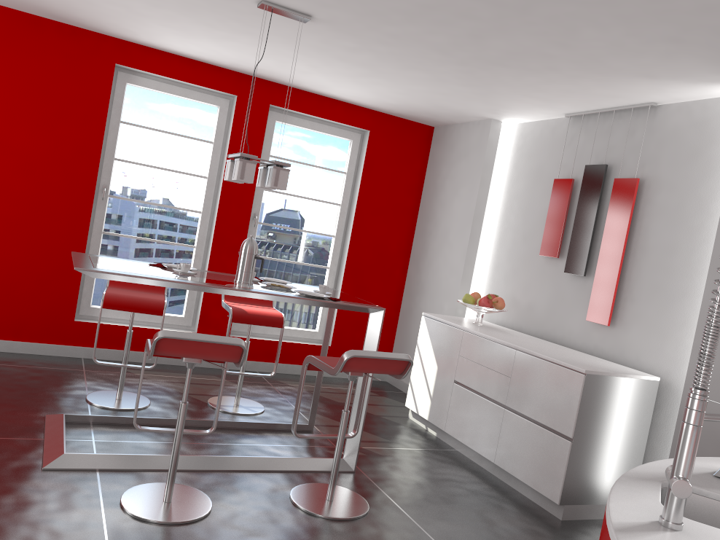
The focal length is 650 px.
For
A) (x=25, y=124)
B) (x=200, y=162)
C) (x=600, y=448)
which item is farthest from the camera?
(x=200, y=162)

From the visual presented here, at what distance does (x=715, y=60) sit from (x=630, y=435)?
214 centimetres

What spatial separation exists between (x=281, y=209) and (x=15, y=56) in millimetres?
2432

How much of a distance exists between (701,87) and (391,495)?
2950 mm

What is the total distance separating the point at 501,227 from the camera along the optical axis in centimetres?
560

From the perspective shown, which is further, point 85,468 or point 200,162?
point 200,162

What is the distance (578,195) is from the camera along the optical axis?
4.83 meters

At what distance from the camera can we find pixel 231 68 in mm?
5472

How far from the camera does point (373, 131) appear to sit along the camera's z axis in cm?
617

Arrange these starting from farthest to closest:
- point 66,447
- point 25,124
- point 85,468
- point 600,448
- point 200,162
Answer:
point 200,162 → point 25,124 → point 600,448 → point 66,447 → point 85,468

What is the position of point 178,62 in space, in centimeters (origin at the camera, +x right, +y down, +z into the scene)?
(-151, -172, 535)

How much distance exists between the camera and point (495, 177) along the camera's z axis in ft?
18.9

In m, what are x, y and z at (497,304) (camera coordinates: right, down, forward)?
(1.05, 0.27, 4.96)

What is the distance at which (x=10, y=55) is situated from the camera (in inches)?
191

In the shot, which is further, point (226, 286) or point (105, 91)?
point (105, 91)

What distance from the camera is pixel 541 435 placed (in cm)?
388

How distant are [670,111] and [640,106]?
0.67 ft

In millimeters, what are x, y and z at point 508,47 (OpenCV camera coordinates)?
(846, -1268, 3696)

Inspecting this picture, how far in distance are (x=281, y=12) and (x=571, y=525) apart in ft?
11.0

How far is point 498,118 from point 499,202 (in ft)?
2.35

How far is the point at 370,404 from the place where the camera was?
217 inches

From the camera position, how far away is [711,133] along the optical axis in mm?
3911

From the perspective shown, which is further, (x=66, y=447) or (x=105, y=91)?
(x=105, y=91)
